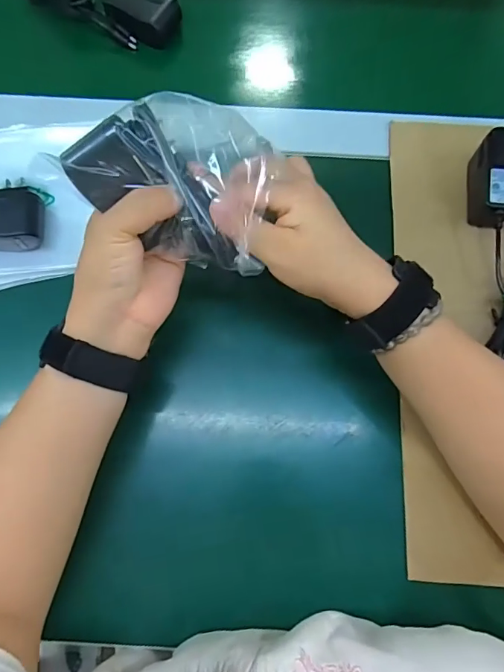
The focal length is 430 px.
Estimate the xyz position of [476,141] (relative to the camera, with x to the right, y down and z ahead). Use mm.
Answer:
(191, -166, 375)

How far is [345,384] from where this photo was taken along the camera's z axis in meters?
0.371

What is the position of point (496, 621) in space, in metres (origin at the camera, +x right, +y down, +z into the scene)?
(0.170, 0.199, 0.306)

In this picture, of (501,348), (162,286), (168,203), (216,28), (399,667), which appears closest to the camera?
(399,667)

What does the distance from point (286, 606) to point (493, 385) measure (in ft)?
0.738

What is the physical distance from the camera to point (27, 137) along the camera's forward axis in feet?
1.253

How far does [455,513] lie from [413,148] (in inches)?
12.23

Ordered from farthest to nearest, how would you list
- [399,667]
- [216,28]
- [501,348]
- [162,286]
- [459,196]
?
[216,28]
[459,196]
[501,348]
[162,286]
[399,667]

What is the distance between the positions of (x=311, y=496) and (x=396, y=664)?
16.1 cm

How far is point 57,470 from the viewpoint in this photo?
0.878ft

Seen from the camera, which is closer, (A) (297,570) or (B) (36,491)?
(B) (36,491)

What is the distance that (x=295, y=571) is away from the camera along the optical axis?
13.57 inches

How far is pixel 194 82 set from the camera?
1.761 meters

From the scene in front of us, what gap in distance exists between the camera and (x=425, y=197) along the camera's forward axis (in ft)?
1.296

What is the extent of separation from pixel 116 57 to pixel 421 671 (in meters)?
0.570

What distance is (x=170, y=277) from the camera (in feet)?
0.958

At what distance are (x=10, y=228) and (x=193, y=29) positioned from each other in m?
1.654

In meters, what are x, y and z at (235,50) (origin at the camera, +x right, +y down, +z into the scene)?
(-0.066, -1.122, 1.709)

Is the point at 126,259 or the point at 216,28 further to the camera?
the point at 216,28

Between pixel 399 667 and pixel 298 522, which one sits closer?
pixel 399 667

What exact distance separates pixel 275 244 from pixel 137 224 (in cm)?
8.0

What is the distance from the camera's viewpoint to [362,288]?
0.848ft

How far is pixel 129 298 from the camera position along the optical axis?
26.4cm
